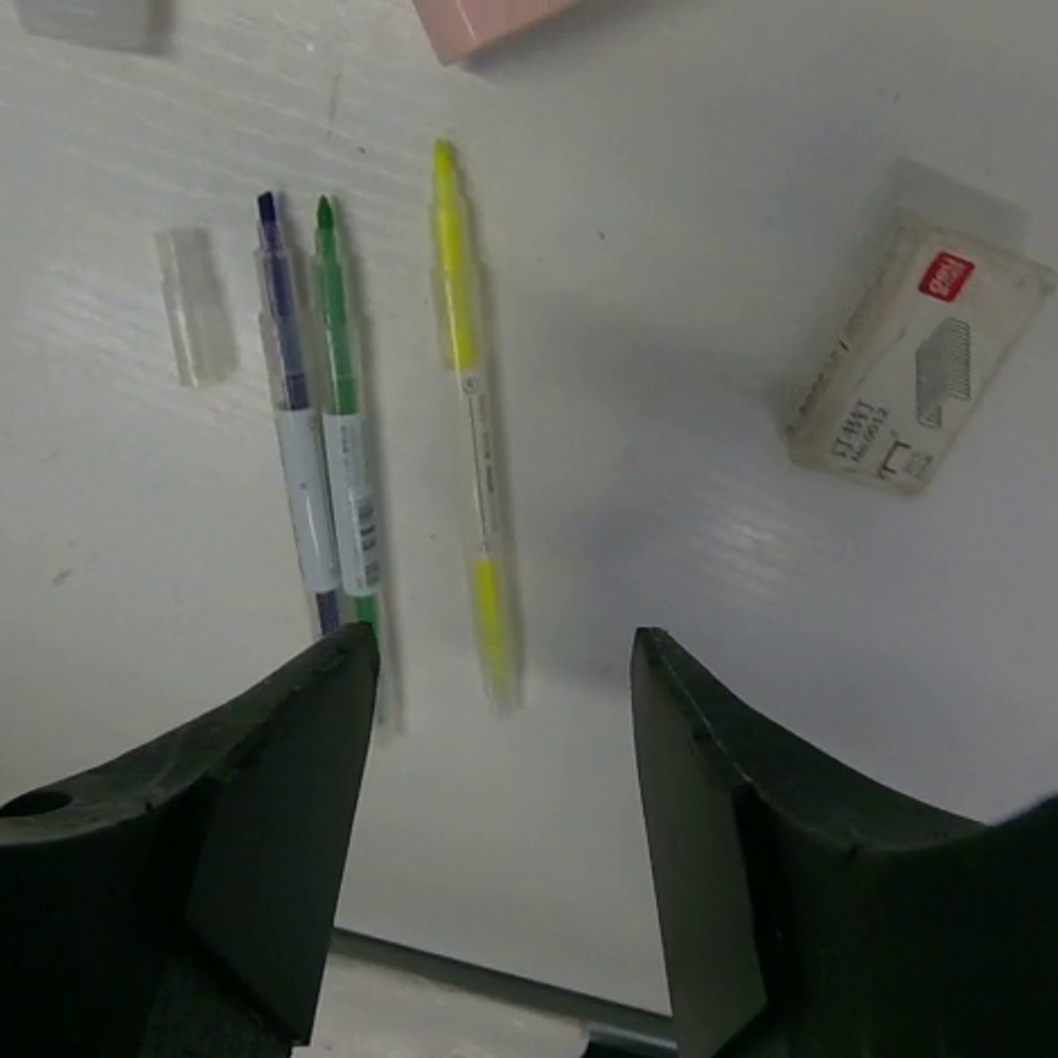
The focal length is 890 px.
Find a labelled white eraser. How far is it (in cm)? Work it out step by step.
Position in the image: (948, 305)
Edge pixels: (857, 478), (982, 241)
Span in pixels = √((982 − 857)² + (478 − 241)²) = 268 px
True span ≈ 5.2 cm
Distance = focal length × true span / span in pixels = 890 × 5.2 / 268 = 17.3 cm
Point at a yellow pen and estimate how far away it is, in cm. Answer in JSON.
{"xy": [456, 283], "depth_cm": 18.7}
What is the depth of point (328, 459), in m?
0.21
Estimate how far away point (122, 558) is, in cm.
22.7
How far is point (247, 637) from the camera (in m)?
0.24
